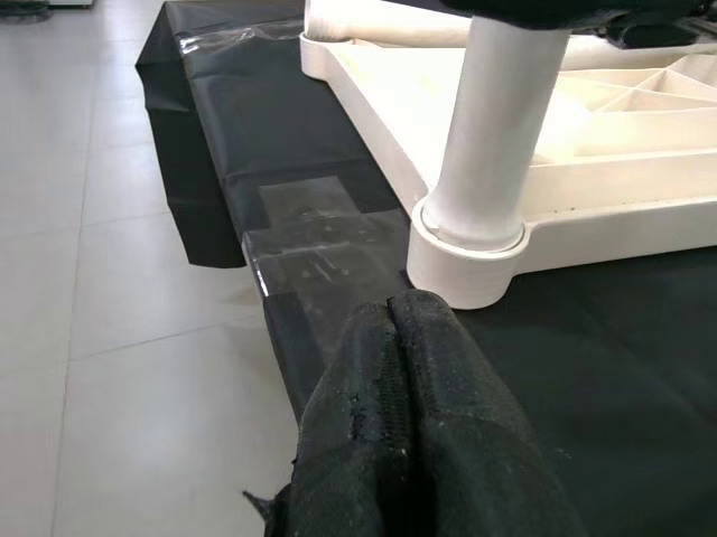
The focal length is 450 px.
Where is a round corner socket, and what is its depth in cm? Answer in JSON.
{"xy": [472, 279], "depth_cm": 19.1}
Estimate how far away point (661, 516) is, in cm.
14.4
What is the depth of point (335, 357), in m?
0.078
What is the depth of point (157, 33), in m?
0.607
